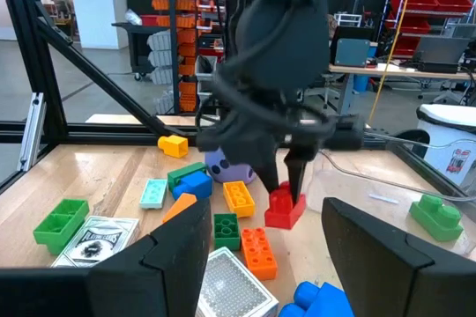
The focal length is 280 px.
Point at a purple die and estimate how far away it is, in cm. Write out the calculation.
Pixel: (226, 173)
Edge pixels: (205, 157), (249, 183)
Size in the image = sqrt((249 - 205)**2 + (183 - 157)**2) = 51 px
True size ~ 8.6 cm
Distance from the camera = focal length * true size / size in the image = 280 * 8.6 / 51 = 47.2 cm
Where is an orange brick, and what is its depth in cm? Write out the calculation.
Pixel: (256, 246)
Edge pixels: (250, 229), (266, 279)
Size in the image = sqrt((266 - 250)**2 + (279 - 229)**2) = 52 px
True size ~ 6.3 cm
Distance from the camera = focal length * true size / size in the image = 280 * 6.3 / 52 = 33.9 cm
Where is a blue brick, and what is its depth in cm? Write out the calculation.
Pixel: (197, 183)
Edge pixels: (177, 185), (211, 184)
Size in the image = sqrt((211 - 177)**2 + (185 - 184)**2) = 34 px
True size ~ 5.2 cm
Distance from the camera = focal length * true size / size in the image = 280 * 5.2 / 34 = 42.8 cm
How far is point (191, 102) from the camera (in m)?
2.700
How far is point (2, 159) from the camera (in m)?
2.175
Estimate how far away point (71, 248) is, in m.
0.317
